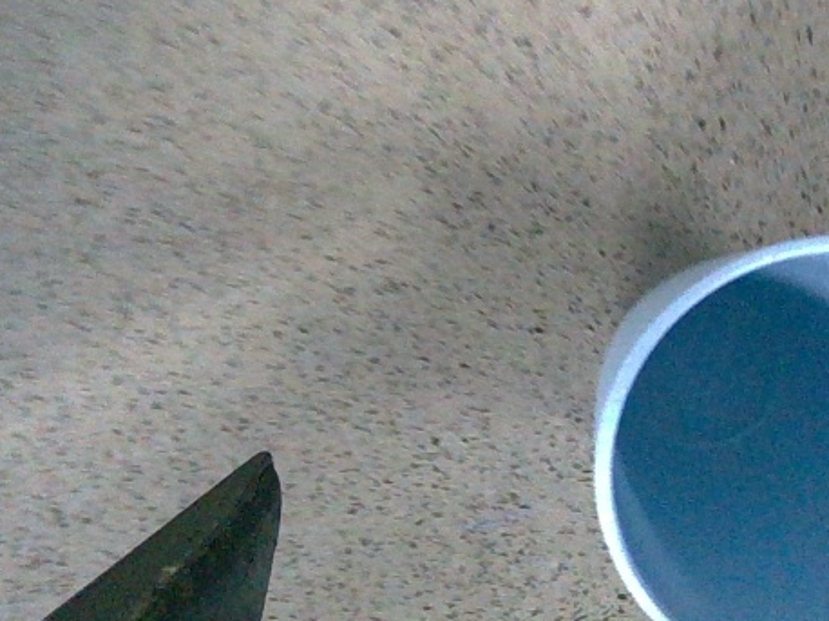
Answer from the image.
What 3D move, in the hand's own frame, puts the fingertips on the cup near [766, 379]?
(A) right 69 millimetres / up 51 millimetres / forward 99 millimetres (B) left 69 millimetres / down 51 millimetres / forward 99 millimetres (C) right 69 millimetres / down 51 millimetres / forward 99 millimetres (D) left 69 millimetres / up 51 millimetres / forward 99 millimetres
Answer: C
